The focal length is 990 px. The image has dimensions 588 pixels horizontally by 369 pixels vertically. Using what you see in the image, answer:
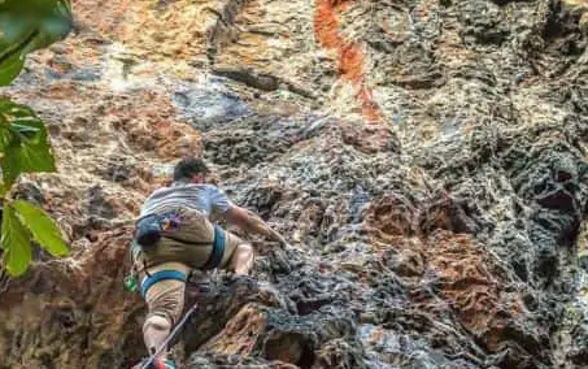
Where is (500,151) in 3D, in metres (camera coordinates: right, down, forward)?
(1.52, -0.24, 7.42)

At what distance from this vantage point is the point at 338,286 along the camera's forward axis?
5306 millimetres

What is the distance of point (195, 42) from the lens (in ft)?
28.8

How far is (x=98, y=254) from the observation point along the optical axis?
538cm

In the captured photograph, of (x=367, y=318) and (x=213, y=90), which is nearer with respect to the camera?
(x=367, y=318)

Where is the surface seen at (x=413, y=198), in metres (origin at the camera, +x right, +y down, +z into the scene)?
(0.76, 0.09, 6.38)

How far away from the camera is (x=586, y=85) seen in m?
8.45

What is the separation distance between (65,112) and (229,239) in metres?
2.48

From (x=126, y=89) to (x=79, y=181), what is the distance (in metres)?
1.62

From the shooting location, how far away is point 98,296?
5.25 meters

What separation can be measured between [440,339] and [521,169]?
8.35 feet

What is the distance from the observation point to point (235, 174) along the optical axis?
7.07 meters

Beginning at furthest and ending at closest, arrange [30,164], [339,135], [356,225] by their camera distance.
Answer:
1. [339,135]
2. [356,225]
3. [30,164]

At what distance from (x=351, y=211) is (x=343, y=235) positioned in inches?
10.5

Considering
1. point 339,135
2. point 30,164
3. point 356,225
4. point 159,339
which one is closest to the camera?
point 30,164

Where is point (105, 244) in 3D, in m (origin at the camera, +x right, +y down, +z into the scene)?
(-1.04, 0.33, 5.43)

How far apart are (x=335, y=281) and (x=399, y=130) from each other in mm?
2456

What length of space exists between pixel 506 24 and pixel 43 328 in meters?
5.70

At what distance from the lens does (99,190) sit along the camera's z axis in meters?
6.35

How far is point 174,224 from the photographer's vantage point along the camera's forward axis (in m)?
5.12

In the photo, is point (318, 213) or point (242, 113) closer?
point (318, 213)

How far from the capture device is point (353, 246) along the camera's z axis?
5760mm

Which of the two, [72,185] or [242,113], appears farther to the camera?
[242,113]
